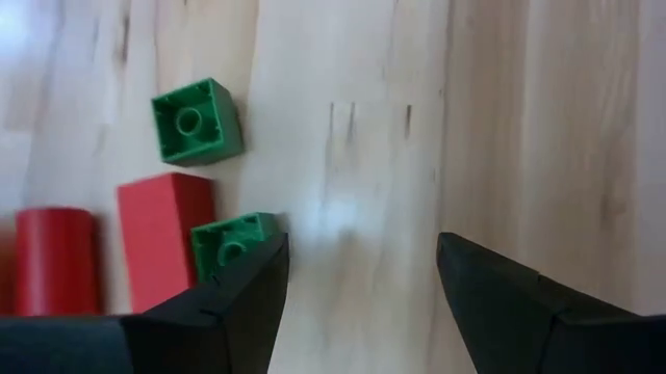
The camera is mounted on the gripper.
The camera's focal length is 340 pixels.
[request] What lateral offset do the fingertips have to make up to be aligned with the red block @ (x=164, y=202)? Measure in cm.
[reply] Close to 8.3cm to the left.
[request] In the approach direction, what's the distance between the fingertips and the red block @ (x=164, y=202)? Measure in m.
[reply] Something like 0.036m.
